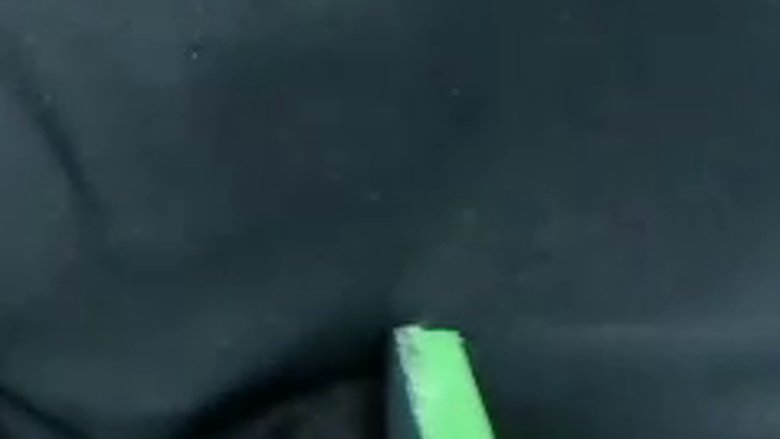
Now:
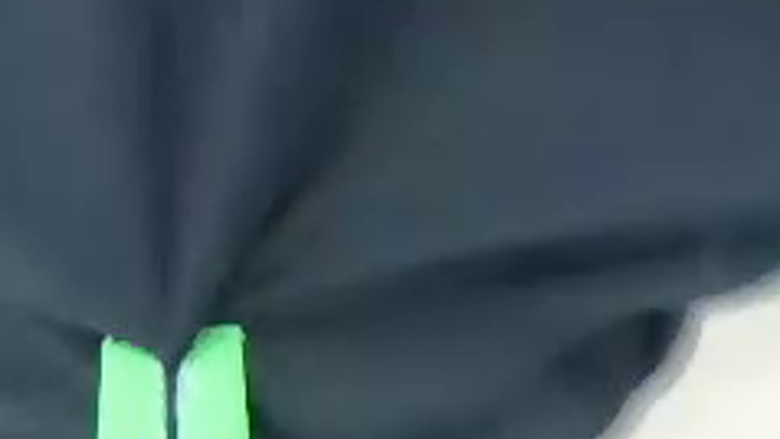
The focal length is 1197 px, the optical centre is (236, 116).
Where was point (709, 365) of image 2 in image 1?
out of view
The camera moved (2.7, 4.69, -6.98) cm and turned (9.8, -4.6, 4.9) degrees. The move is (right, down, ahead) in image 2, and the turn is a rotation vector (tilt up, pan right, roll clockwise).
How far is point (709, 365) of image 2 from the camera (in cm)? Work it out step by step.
Same point in image 1: out of view, so can't triangulate
Depth by eye ≈ 25.3 cm
